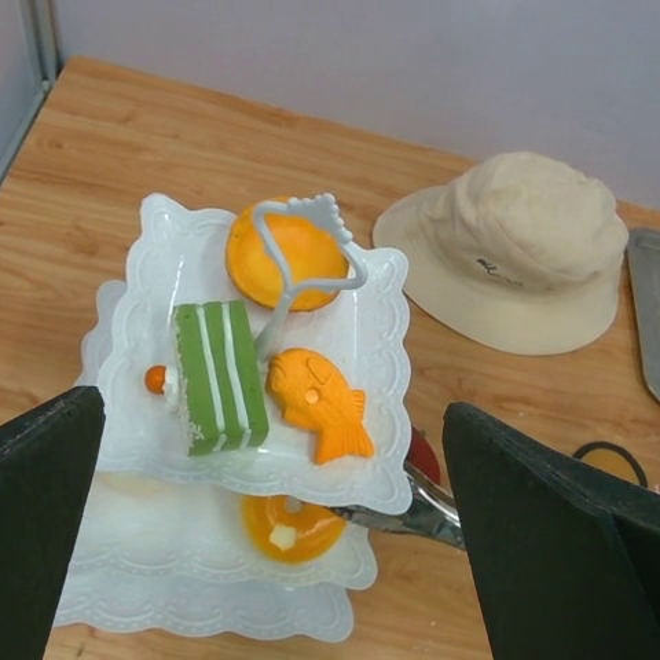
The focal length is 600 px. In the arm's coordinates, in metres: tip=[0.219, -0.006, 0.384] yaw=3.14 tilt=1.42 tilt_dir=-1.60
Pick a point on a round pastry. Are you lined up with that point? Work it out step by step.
Round pastry: at (294, 530)
Spot straight below the gripper: (203, 569)
Error right in the image ≈ 0.051 m
Error up in the image ≈ 0.022 m
Image right, in the arm's axes = (cos(yaw), sin(yaw)) = (cos(3.14), sin(3.14)) = (-1.000, 0.002)
Image up, in the arm's axes = (-sin(yaw), cos(yaw)) = (-0.002, -1.000)
Move = error right * image right + error up * image up = 0.051 * (-1.000, 0.002) + 0.022 * (-0.002, -1.000) = (-0.051, -0.022) m
New position = tip + move = (0.219, -0.006) + (-0.051, -0.022) = (0.168, -0.028) m
Distance to move = sqrt((-0.051)^2 + (-0.022)^2) = 0.056 m
Lined up (within 0.02 m)? 0.056 >= 0.02, so no
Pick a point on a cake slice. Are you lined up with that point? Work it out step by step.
Cake slice: at (222, 384)
Spot straight below the gripper: (203, 569)
Error right in the image ≈ -0.006 m, ignoring height (the point only appears right of the landing spot because of the viewpoint)
Error up in the image ≈ 0.052 m
Image right, in the arm's axes = (cos(yaw), sin(yaw)) = (cos(3.14), sin(3.14)) = (-1.000, 0.002)
Image up, in the arm's axes = (-sin(yaw), cos(yaw)) = (-0.002, -1.000)
Move = error right * image right + error up * image up = -0.006 * (-1.000, 0.002) + 0.052 * (-0.002, -1.000) = (0.006, -0.052) m
New position = tip + move = (0.219, -0.006) + (0.006, -0.052) = (0.225, -0.058) m
Distance to move = sqrt(0.006^2 + (-0.052)^2) = 0.052 m
Lined up (within 0.02 m)? 0.052 >= 0.02, so no
